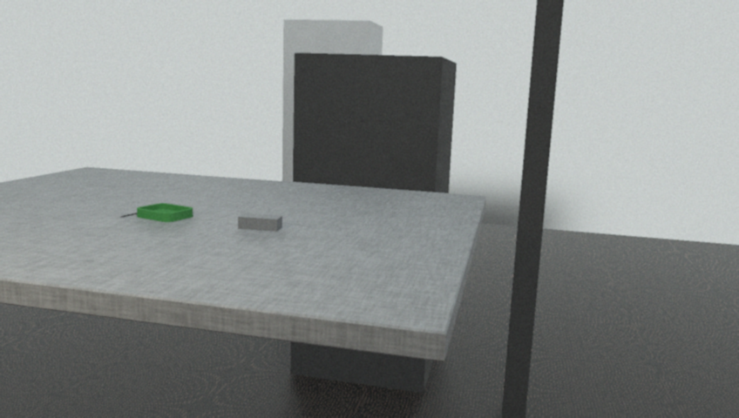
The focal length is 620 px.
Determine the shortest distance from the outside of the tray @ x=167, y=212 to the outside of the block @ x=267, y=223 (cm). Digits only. 10
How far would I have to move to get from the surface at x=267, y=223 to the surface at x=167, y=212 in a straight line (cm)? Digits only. 17
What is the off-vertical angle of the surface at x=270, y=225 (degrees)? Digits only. 0
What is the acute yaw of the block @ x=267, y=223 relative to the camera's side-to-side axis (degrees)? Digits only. 8
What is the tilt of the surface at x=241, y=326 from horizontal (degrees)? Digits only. 90
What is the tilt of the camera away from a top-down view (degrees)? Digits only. 79
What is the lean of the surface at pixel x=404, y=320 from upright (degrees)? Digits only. 90
